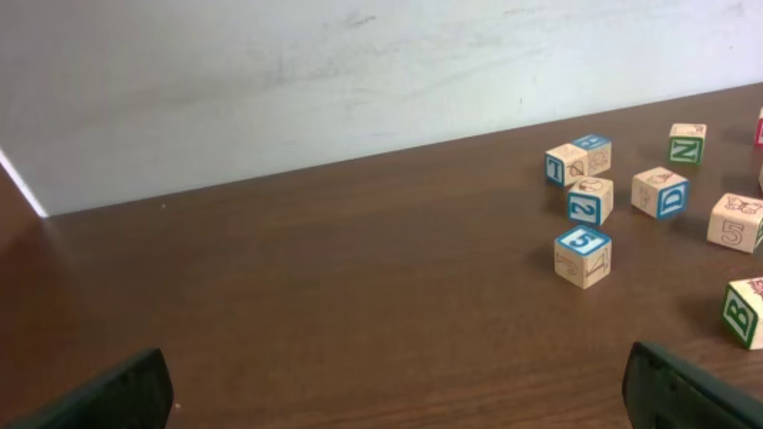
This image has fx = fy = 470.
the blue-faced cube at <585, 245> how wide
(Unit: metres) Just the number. 0.045
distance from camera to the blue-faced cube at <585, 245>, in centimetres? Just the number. 33.6
